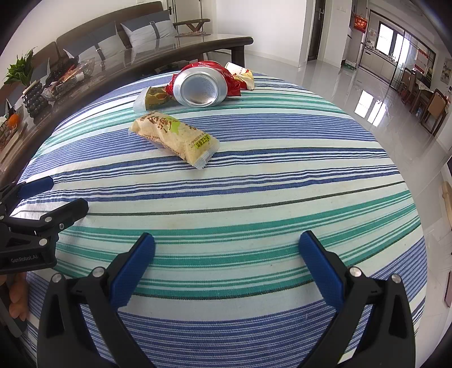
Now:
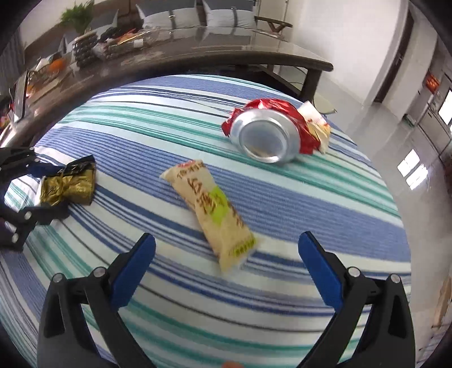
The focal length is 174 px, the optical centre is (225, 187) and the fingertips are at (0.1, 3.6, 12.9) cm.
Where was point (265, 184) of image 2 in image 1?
[210, 117]
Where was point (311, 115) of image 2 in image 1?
[235, 70]
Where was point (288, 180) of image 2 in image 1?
[228, 110]
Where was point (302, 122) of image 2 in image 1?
[226, 72]
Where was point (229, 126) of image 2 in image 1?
[171, 89]
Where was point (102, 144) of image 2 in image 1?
[76, 147]
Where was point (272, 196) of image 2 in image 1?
[218, 121]
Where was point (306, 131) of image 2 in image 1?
[231, 77]
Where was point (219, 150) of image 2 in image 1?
[169, 112]
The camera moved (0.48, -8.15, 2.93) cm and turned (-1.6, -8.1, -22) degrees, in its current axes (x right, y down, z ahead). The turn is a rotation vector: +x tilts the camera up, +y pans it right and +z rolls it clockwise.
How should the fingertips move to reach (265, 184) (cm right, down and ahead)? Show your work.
Match in image 1: (210, 117)
Lens distortion: too large to triangulate
Depth by eye ≈ 16.1 cm
Right of the camera = (x − centre x) × depth ÷ focal length = (265 − 225) × 16.1 ÷ 174 = 3.7 cm
Down from the camera = (y − centre y) × depth ÷ focal length = (184 − 187) × 16.1 ÷ 174 = -0.3 cm
From the fingertips = (right, down, depth) − fingertips = (3.7, -0.3, 16.1) − (0.1, 3.6, 12.9) = (3.6, -3.9, 3.2) cm
Is that point where the fingertips would close? no
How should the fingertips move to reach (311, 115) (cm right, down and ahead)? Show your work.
Match in image 1: (235, 70)
Lens distortion: too large to triangulate
Depth by eye ≈ 20.8 cm
Right of the camera ≈ 12.1 cm
Down from the camera ≈ -10.1 cm
From the fingertips = (right, down, depth) − fingertips = (12.1, -10.1, 20.8) − (0.1, 3.6, 12.9) = (12.0, -13.7, 7.9) cm
Is that point where the fingertips would close? no
